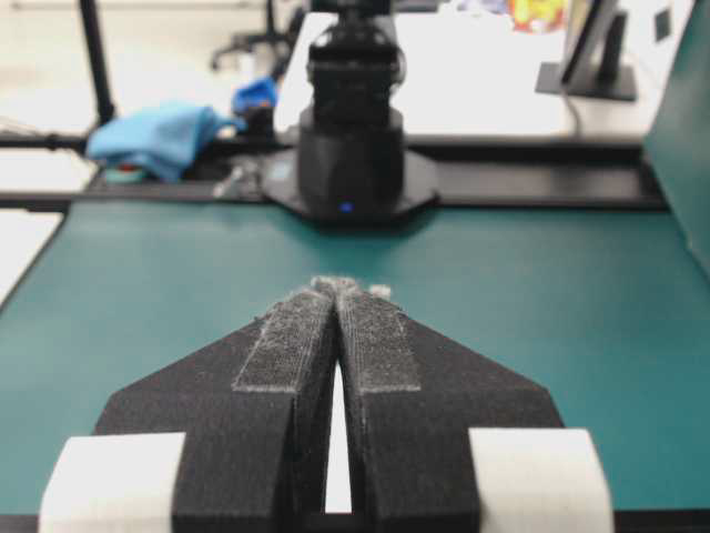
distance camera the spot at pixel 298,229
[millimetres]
757 mm

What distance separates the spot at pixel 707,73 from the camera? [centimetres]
66.5 cm

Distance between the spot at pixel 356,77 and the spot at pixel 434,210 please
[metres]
0.188 m

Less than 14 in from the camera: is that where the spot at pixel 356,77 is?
nope

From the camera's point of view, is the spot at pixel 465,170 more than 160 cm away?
nope

